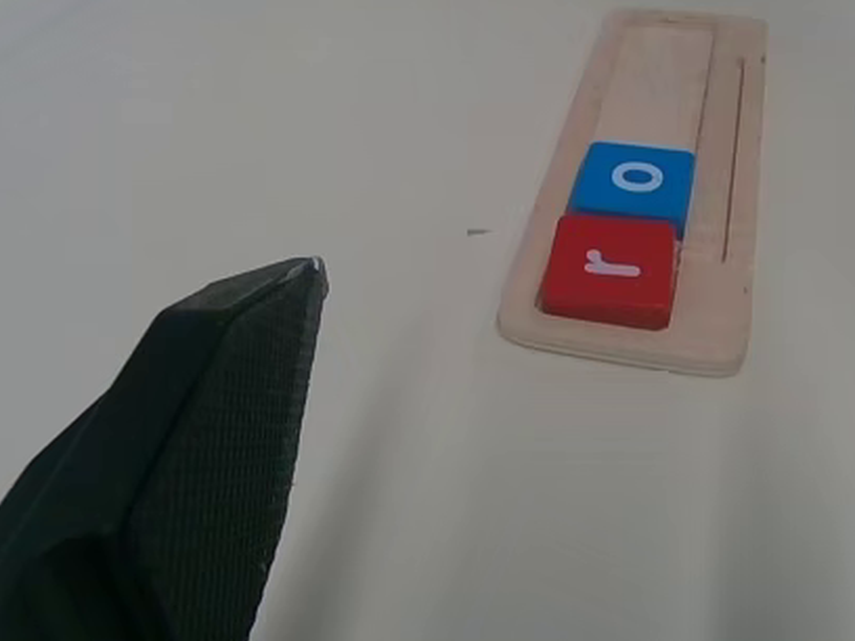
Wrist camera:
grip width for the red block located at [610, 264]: 30 millimeters
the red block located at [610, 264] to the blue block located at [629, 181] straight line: 33 millimeters
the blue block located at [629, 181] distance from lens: 218 millimeters
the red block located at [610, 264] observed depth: 194 millimeters
